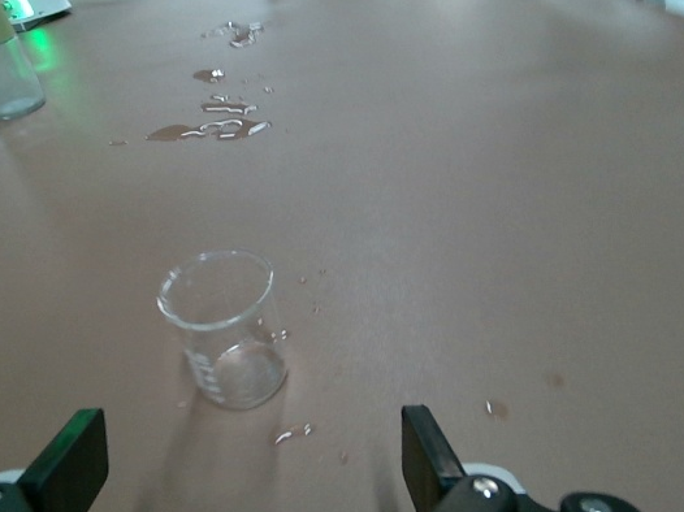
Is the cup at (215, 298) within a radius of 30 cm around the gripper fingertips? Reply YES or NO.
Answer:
YES
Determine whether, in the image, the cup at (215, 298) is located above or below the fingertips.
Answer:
above
